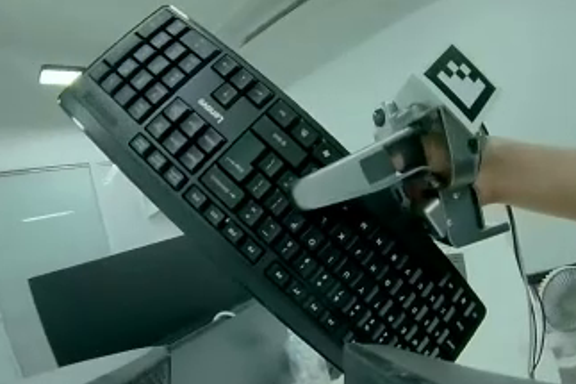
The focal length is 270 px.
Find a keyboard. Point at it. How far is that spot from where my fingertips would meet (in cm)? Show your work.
Where the fingertips would meet: pixel (277, 343), depth ≈ 11.0 cm
Keyboard: pixel (202, 134), depth ≈ 20.4 cm
Forward = object depth - fingertip depth = 20.4 - 11.0 = 9.4 cm
Right of the fingertips ≈ -5.2 cm
Down from the fingertips ≈ -12.0 cm
Straight-line distance = √(forward² + right² + down²) = √(9.4² + (-5.2)² + (-12.0)²) = 16.1 cm
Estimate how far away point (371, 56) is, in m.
2.38
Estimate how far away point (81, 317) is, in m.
0.48
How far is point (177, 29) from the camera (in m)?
0.21
